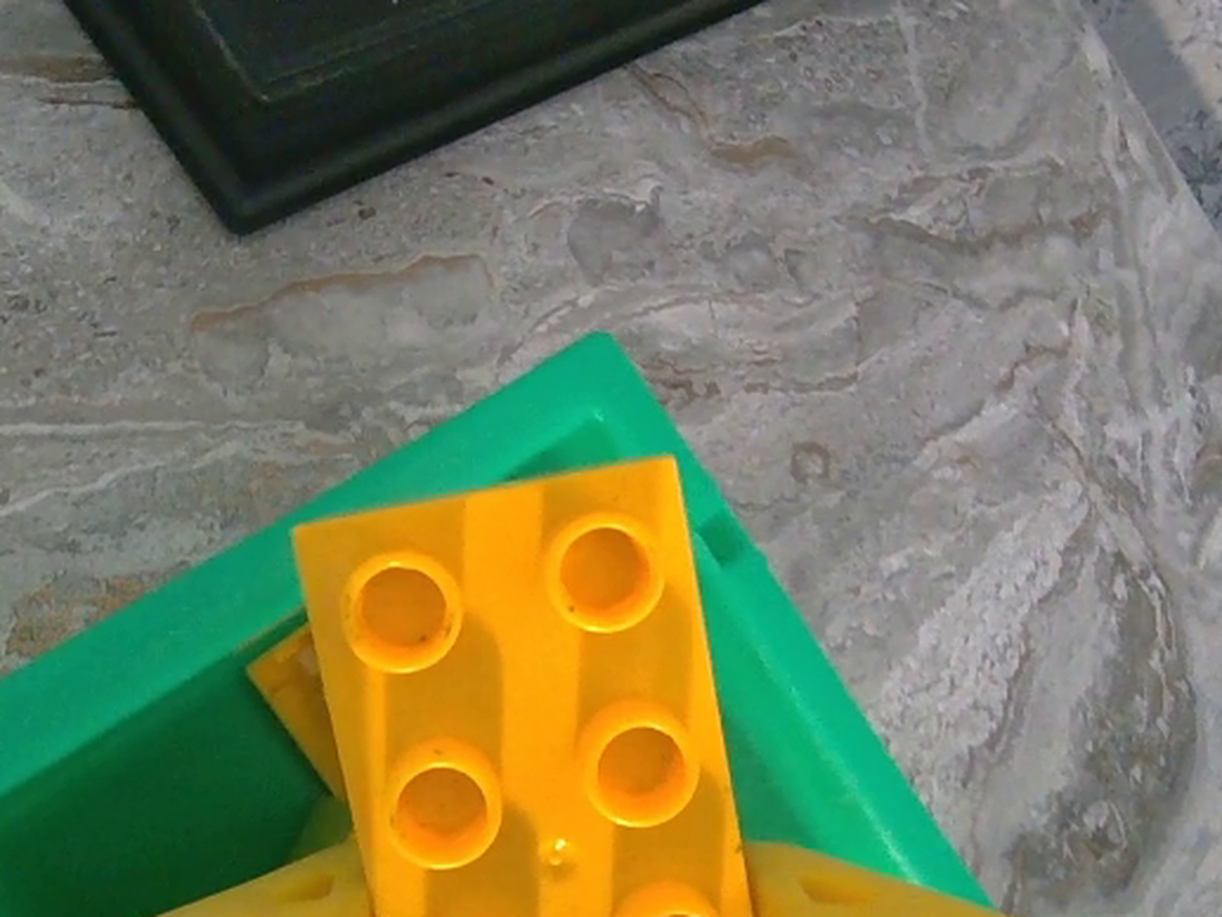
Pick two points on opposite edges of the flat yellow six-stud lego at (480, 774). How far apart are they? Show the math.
Actual size ~ 3.1 cm
Edges: (347, 801), (720, 728)
Apparent size = sqrt((720 - 347)**2 + (801 - 728)**2) = 380 px
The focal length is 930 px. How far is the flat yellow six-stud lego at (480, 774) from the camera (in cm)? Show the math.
Depth = focal length * actual size / apparent size = 930 * 3.1 / 380 = 7.6 cm
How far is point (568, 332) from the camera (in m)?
0.223
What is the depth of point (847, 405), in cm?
25.5
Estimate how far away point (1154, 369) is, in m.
0.317
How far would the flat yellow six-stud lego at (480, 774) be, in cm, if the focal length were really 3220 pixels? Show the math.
Depth = focal length * actual size / apparent size = 3220 * 3.1 / 380 = 26.3 cm
